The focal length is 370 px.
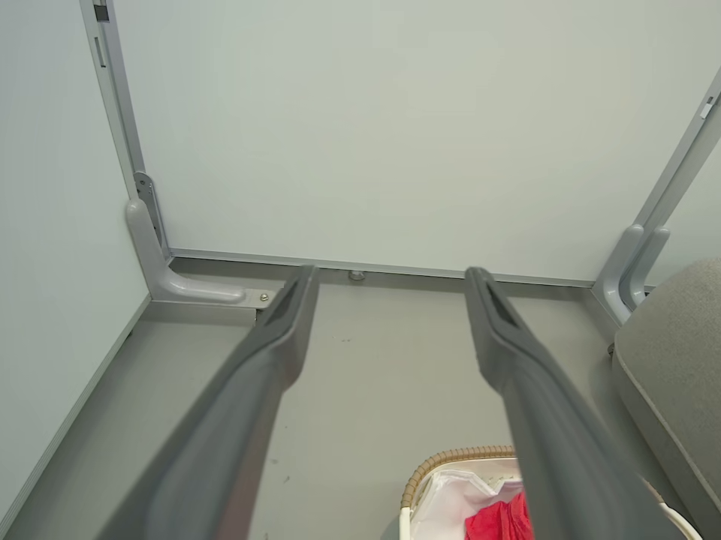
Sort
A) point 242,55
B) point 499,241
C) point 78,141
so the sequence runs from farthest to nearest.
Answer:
1. point 499,241
2. point 242,55
3. point 78,141

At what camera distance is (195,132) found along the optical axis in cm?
64.5

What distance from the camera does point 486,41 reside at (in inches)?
22.07

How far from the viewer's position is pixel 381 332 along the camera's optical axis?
0.681 metres

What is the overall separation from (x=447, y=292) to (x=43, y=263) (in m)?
0.670

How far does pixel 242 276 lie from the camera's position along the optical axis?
781 mm

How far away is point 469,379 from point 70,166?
62.8 centimetres

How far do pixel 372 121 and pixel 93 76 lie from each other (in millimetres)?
389

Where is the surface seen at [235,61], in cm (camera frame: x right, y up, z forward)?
(-19.0, 32.0, 58.1)

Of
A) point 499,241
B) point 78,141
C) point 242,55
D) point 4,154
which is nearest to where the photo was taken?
point 4,154

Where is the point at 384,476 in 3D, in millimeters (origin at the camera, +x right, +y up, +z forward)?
(33, -274, 473)

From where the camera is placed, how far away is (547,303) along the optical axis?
811mm

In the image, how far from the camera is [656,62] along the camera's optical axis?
57.0 cm

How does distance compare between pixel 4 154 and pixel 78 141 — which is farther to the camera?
pixel 78 141

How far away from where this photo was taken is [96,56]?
18.37 inches

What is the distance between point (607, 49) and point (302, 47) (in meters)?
0.479

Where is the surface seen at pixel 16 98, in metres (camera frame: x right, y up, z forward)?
(-0.322, 0.161, 0.350)

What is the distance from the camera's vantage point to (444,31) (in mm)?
555

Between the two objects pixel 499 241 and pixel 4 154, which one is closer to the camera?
pixel 4 154

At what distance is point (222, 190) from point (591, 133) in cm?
67.8

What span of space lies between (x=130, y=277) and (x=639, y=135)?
89.1cm

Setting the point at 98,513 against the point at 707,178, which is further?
the point at 707,178

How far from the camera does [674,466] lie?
0.458m
